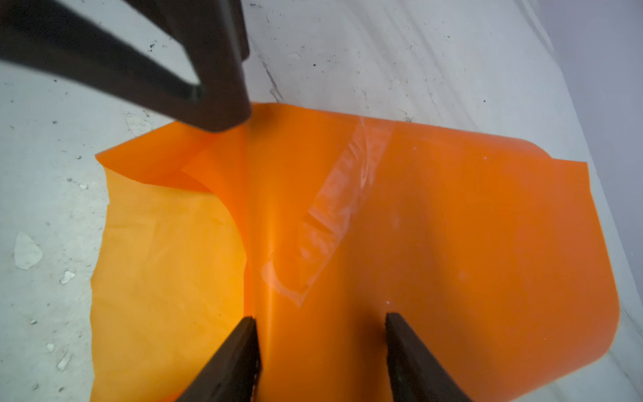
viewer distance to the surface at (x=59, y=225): 0.127m.
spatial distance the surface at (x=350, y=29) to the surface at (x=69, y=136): 0.234m.
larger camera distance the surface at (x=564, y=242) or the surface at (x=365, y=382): The surface at (x=564, y=242).
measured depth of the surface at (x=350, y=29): 0.224m.
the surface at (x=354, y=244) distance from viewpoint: 0.096m.
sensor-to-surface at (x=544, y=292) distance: 0.131m.
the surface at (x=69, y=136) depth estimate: 0.135m.
